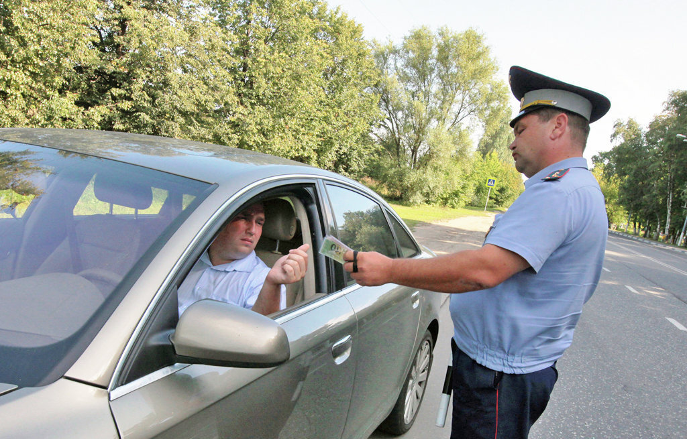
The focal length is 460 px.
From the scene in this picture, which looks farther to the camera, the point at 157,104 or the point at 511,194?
the point at 511,194

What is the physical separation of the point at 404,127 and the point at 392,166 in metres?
3.52

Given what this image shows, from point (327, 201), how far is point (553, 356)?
4.02ft

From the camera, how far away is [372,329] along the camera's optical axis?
2.32 meters

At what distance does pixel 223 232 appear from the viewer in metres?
2.09

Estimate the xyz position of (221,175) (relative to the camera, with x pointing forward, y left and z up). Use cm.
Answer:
(168, 45, 16)

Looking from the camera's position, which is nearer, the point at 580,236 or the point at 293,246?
the point at 580,236

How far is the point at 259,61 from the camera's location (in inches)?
818

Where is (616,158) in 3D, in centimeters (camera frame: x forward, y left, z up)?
(5447, -3260, 728)

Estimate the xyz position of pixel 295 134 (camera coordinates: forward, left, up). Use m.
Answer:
(23.12, 2.43, 4.31)

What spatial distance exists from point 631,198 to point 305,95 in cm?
5190

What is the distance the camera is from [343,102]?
31.3 m

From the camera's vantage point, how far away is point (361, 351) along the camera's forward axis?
2168 mm

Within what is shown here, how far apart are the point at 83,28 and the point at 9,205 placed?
52.8 feet

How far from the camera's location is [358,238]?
2.59m

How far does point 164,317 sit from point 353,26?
37446mm

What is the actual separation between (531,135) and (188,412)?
1605mm

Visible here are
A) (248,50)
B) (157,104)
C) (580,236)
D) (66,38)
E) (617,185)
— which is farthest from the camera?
(617,185)

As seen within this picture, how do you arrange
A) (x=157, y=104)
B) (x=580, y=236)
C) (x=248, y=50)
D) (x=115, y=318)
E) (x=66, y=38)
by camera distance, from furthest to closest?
(x=248, y=50) > (x=157, y=104) > (x=66, y=38) > (x=580, y=236) > (x=115, y=318)

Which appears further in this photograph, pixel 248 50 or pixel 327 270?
pixel 248 50

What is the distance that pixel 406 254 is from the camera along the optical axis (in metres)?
3.29

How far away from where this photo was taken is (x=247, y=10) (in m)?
22.8

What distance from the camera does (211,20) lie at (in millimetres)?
21219
